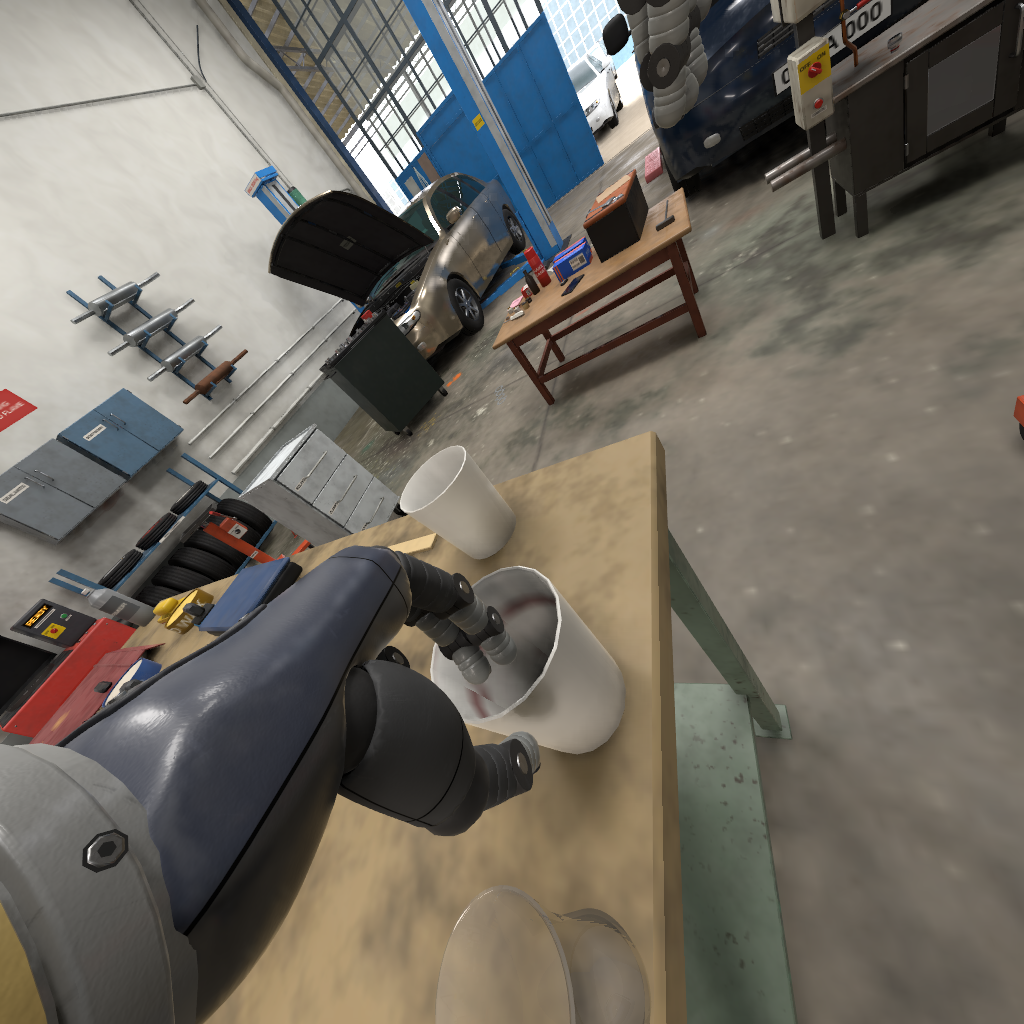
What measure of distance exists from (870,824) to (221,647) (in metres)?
1.088

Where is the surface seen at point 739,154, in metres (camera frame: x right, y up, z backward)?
(1.863, 2.928, -3.187)

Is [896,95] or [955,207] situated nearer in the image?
[896,95]

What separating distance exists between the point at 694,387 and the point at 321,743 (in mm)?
1958

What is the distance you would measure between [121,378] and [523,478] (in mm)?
5516

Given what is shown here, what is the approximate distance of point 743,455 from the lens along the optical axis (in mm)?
1357

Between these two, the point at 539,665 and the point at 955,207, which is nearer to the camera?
the point at 539,665

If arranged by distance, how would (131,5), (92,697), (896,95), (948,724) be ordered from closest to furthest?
(948,724)
(92,697)
(896,95)
(131,5)

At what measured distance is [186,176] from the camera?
4974 millimetres

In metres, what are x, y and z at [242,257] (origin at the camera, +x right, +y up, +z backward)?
(-3.683, 3.478, -5.318)

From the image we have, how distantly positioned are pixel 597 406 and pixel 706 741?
1.708 m

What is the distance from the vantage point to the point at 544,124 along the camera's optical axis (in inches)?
252.93

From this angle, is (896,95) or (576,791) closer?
(576,791)

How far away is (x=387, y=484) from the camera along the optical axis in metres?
3.289

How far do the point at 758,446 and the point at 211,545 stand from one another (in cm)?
454.6

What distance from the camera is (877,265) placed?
5.037 feet

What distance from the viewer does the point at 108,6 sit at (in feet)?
15.426

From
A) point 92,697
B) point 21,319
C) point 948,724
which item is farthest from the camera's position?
point 21,319

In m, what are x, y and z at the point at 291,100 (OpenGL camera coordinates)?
(-3.662, 6.834, -6.462)

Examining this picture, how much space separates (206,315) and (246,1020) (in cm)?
639.2

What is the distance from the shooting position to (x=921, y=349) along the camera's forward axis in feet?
3.969

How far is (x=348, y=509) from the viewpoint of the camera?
7.612ft

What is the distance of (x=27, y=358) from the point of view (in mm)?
3513
